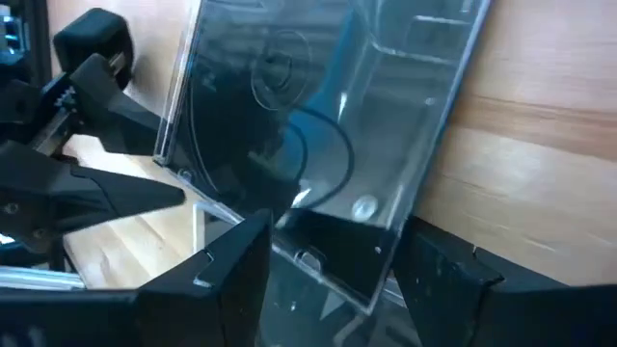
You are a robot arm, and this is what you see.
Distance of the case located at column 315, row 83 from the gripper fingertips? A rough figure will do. about 5 cm
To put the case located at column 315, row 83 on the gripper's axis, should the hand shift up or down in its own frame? up
